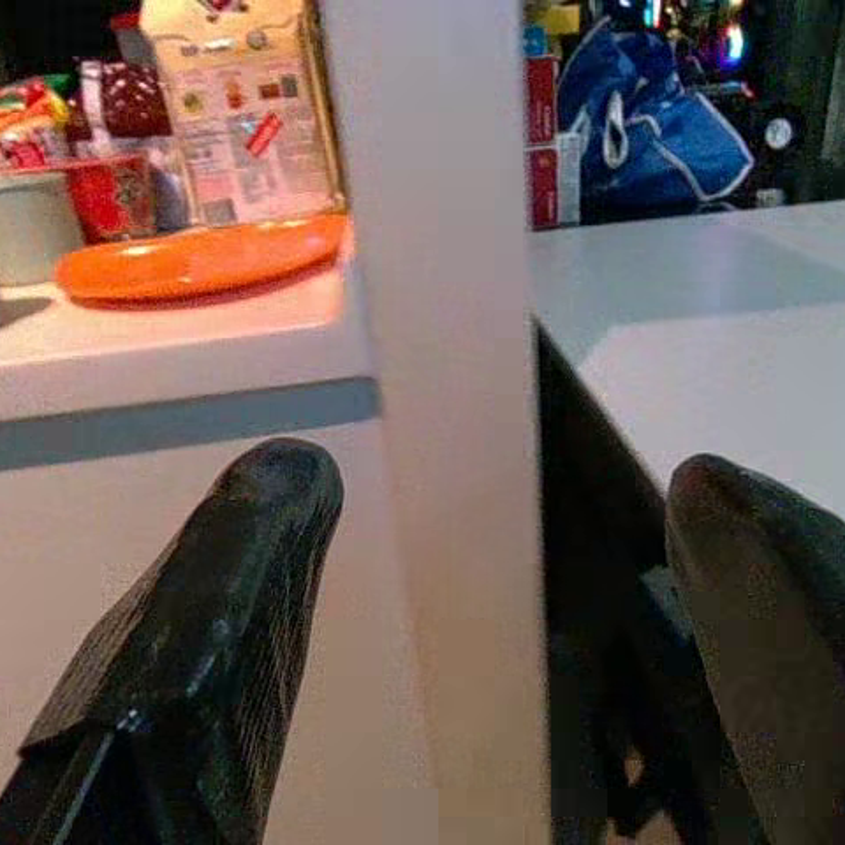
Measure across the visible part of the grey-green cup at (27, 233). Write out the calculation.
Real size ≈ 8.0 cm
Endpoints: (8, 177), (44, 280)
Size in pixels = √((44 - 8)² + (280 - 177)²) = 109 px
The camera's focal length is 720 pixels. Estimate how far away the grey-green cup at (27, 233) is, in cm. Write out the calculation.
Depth = focal length × real size / size in pixels = 720 × 8.0 / 109 = 52.8 cm
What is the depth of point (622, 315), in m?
0.585
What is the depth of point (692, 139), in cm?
98.1
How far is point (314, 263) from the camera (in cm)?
50.0
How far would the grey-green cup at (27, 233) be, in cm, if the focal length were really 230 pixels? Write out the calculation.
Depth = focal length × real size / size in pixels = 230 × 8.0 / 109 = 16.9 cm
